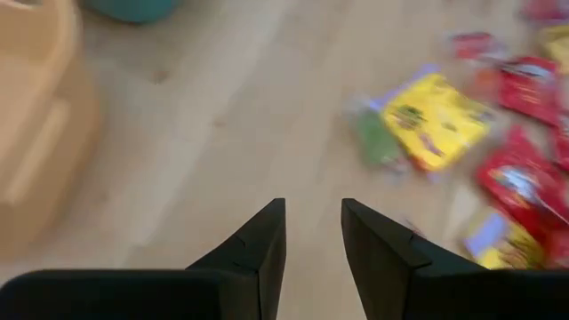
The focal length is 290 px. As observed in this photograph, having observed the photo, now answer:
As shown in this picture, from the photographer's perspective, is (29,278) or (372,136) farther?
(372,136)

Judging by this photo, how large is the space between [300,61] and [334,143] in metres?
0.073

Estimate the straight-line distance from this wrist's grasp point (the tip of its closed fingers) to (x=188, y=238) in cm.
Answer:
10.5

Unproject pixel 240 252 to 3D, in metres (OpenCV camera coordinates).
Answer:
(-0.011, 0.020, 0.066)

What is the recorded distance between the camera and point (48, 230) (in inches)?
6.39

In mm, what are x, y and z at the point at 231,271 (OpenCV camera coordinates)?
(-11, 22, 57)

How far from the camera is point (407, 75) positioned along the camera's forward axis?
25.8 centimetres

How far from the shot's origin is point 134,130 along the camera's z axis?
0.188 metres

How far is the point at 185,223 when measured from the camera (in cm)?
18.2

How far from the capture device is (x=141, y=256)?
0.171 metres

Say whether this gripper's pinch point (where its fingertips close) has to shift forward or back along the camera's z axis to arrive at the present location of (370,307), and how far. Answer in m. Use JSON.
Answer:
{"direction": "back", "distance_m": 0.029}

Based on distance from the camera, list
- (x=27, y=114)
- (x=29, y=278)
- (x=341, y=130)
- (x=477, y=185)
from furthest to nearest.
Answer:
(x=477, y=185), (x=341, y=130), (x=27, y=114), (x=29, y=278)

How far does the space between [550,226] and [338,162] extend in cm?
18.4

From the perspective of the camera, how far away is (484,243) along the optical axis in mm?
223

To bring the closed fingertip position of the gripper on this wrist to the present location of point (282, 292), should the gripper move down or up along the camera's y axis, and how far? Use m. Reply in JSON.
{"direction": "down", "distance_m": 0.065}

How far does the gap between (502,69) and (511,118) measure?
0.164ft

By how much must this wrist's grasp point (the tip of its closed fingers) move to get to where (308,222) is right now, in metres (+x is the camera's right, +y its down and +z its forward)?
(0.005, 0.023, 0.092)

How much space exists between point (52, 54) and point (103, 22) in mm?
110

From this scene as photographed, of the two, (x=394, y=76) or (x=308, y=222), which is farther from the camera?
(x=394, y=76)

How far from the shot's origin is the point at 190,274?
3.5 cm

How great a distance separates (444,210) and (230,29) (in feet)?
0.732

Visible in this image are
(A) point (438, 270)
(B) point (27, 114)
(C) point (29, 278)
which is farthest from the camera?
(B) point (27, 114)

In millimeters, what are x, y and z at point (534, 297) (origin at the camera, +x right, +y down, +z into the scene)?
(31, 17, 35)

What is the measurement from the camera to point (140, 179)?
0.182m

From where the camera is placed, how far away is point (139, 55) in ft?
0.659

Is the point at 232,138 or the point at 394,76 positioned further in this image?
the point at 394,76

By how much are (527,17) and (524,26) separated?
0.013 m
